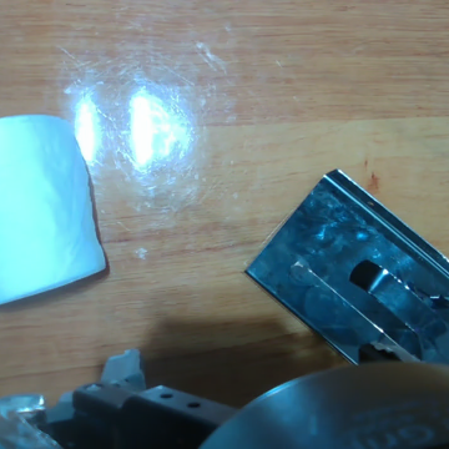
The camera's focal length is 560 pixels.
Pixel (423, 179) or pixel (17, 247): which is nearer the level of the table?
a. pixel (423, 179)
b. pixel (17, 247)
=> a
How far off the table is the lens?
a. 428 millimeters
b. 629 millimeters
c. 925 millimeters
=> a
